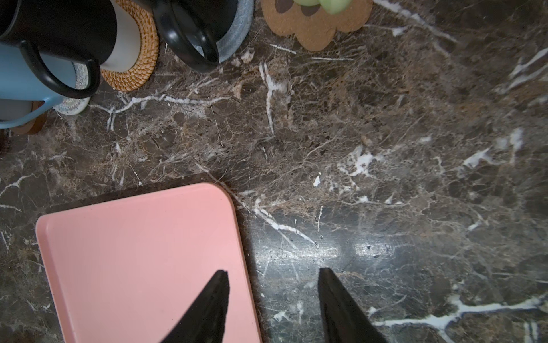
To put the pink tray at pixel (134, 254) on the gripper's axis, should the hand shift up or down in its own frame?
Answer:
Move the gripper down.
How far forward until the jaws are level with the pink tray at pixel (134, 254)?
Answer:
Approximately 14.2 cm.
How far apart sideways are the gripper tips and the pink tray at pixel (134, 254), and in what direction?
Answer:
Best guess: 20.5 cm to the left.
